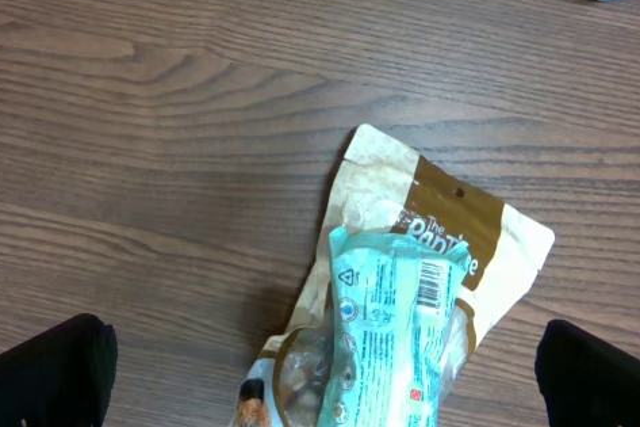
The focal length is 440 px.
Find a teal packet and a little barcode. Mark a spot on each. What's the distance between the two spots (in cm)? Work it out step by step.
Teal packet: at (395, 279), depth ≈ 24.3 cm
Little barcode: at (429, 301), depth ≈ 24.0 cm
Offset across the image ≈ 2.1 cm
Depth offset = 24.3 - 24.0 = 0.3 cm
Distance = sqrt(offset across the image^2 + depth offset^2) = sqrt(2.1^2 + 0.3^2) = 2.1 cm
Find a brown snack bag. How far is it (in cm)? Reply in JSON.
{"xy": [395, 195], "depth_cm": 26.2}
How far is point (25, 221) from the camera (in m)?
0.297
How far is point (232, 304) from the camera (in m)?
0.297
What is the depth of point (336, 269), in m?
0.247
